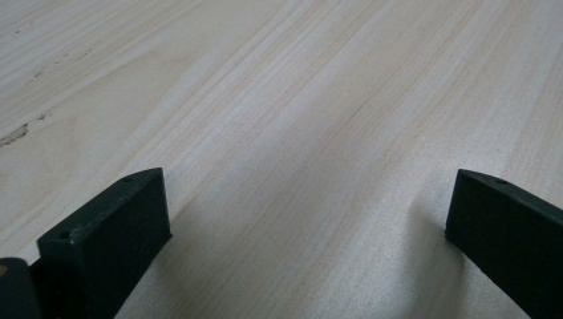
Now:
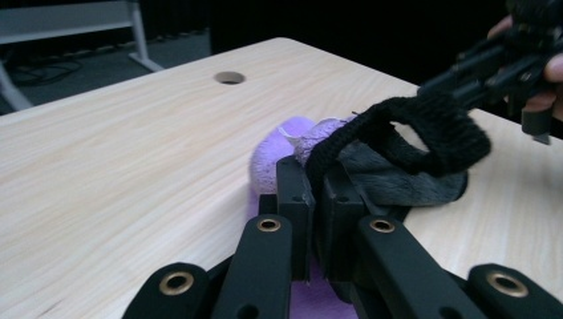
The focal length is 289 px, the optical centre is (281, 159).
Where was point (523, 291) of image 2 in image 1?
on the gripper
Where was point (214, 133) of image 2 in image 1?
out of view
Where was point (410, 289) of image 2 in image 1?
on the gripper
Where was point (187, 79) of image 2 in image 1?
out of view
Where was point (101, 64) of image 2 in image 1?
out of view
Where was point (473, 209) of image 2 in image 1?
out of view
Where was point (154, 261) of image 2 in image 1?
out of view
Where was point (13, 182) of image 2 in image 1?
out of view
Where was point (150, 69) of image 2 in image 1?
out of view
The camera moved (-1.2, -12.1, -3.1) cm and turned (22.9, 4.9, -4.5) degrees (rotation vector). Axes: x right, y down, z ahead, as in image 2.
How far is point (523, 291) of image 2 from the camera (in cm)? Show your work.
Match in image 1: it moves with the camera, so can't triangulate
Estimated depth ≈ 5.3 cm
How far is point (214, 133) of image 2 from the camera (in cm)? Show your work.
Match in image 1: out of view, so can't triangulate
Estimated depth ≈ 34.6 cm
